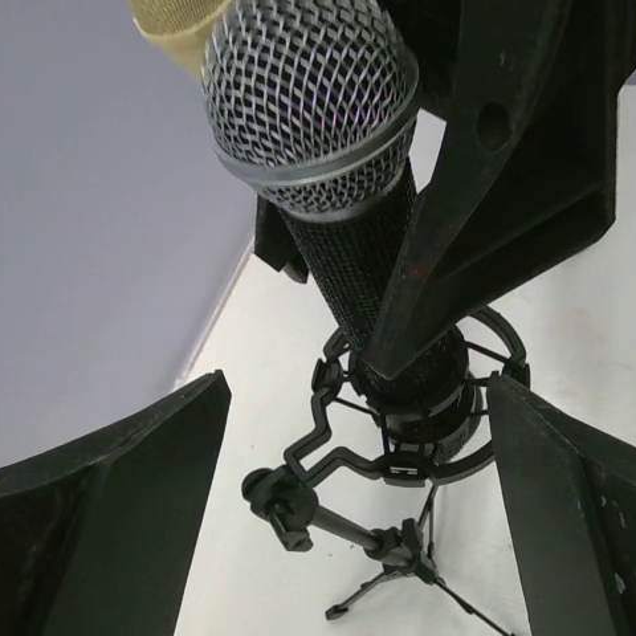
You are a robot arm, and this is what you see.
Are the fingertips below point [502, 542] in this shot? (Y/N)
N
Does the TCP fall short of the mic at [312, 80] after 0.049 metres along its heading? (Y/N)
N
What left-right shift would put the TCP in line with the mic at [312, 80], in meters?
0.008 metres left
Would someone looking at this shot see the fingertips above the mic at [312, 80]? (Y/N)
N
